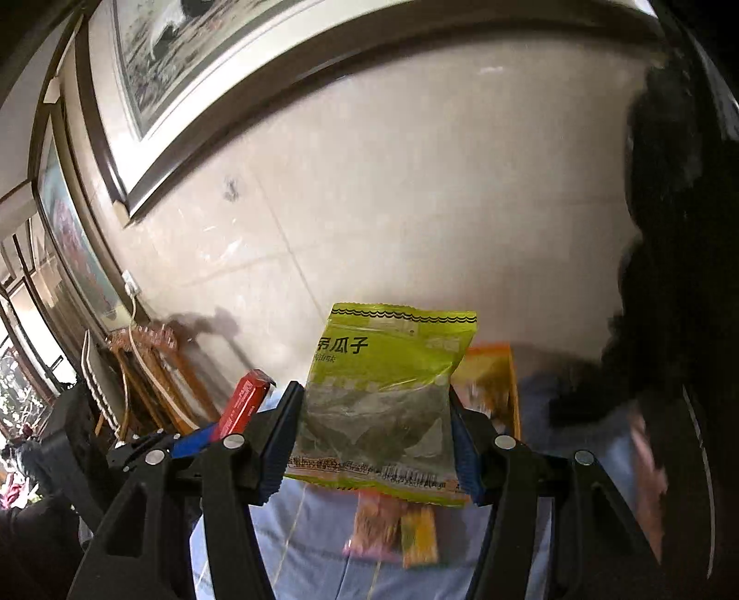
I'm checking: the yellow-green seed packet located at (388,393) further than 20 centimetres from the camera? no
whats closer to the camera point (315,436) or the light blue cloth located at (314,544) Point (315,436) is the nearer one.
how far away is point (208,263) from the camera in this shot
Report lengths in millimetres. Looks like 501 millimetres.
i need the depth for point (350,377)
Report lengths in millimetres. It's about 117 millimetres away.
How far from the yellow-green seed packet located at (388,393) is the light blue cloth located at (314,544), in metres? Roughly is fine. That's roughly 0.40 metres.
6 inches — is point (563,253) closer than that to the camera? no
